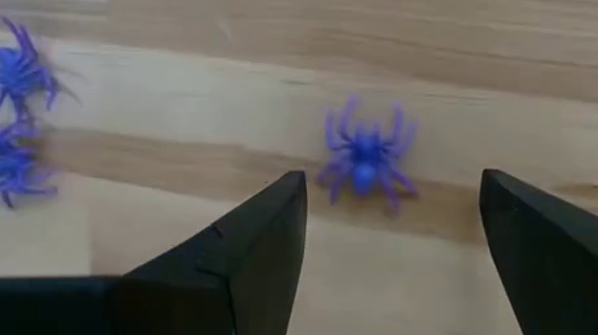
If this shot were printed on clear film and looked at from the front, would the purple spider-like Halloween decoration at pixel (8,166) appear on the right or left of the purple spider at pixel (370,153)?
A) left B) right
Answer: A
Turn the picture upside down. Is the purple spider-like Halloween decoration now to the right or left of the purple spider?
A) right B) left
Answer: A
